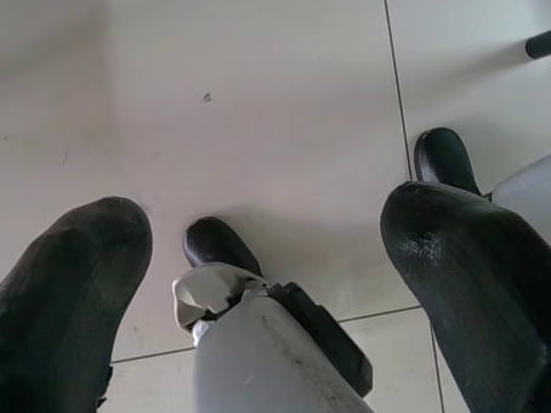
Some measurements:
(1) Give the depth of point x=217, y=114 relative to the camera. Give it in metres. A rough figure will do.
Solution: 0.66 m or so.
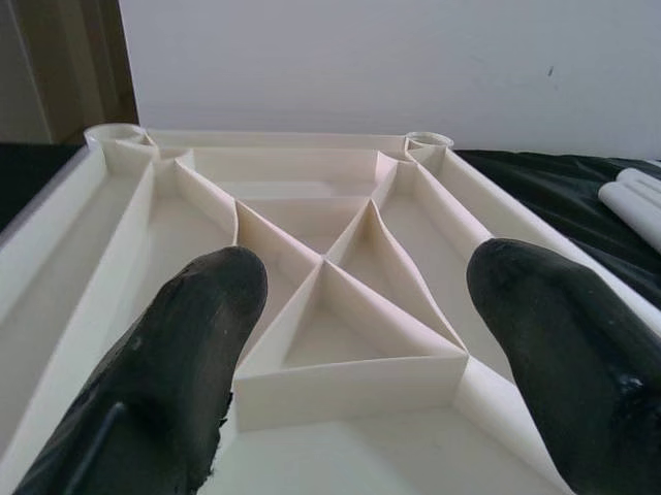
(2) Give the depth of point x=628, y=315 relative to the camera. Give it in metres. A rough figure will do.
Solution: 0.06 m or so.
